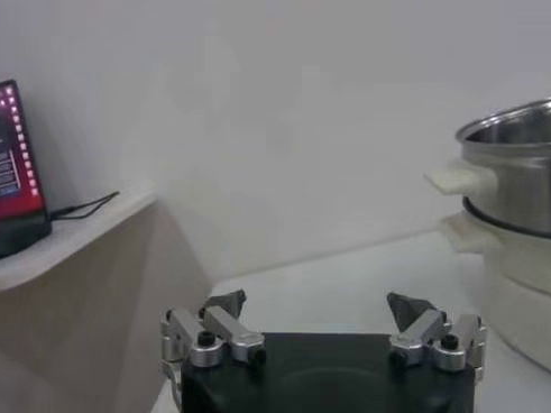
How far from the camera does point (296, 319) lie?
483mm

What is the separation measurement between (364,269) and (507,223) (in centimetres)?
30.0

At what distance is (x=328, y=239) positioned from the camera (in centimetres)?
67.6

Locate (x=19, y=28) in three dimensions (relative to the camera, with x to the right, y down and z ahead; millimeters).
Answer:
(-449, -312, 686)

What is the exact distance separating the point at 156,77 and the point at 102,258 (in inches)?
14.58

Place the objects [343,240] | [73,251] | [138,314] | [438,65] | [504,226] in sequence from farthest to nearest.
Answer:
[138,314] → [343,240] → [438,65] → [73,251] → [504,226]

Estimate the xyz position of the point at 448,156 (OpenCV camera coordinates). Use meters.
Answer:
(0.296, -0.086, 0.615)

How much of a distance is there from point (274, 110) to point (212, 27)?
169 mm

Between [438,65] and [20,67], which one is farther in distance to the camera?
[20,67]

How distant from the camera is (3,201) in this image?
0.724 meters

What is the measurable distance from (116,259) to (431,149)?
63.5 cm

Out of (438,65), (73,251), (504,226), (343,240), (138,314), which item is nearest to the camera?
(504,226)

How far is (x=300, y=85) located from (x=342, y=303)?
36.3 cm

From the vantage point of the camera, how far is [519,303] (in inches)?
11.50

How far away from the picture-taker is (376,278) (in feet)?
1.723

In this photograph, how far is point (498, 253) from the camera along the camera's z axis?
0.970 feet

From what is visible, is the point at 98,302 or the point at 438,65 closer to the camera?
the point at 438,65

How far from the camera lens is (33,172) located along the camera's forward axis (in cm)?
70.6

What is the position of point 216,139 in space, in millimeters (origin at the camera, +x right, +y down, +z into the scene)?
(-105, -118, 670)

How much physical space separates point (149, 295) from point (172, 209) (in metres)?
0.193

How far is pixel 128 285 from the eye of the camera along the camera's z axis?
769mm

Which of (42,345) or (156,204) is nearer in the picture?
(156,204)

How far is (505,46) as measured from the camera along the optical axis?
22.39 inches
